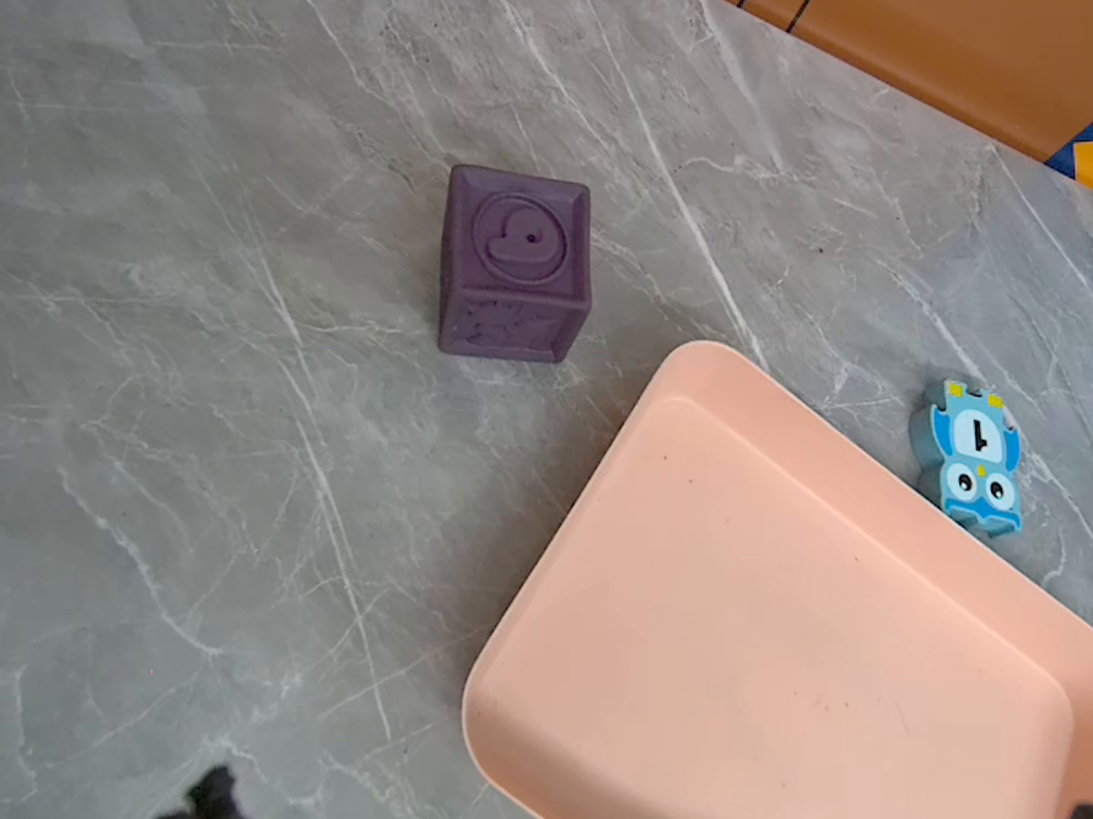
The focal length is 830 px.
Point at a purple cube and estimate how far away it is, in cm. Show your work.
Pixel: (511, 221)
Endpoints: (510, 359), (523, 174)
Size in pixels = √((523 − 510)² + (359 − 174)²) = 185 px
Physical size ≈ 7.2 cm
Depth = focal length × physical size ÷ size in pixels = 830 × 7.2 ÷ 185 = 32.3 cm
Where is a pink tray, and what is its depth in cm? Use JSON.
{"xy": [781, 696], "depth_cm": 35.0}
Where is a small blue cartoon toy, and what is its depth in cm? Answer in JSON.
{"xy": [962, 431], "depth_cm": 41.2}
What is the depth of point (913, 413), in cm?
42.8
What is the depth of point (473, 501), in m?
0.334
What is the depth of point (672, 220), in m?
0.418
